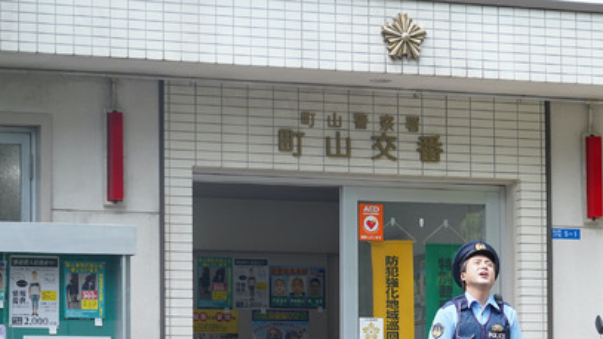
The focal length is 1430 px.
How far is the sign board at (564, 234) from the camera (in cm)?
1125.8
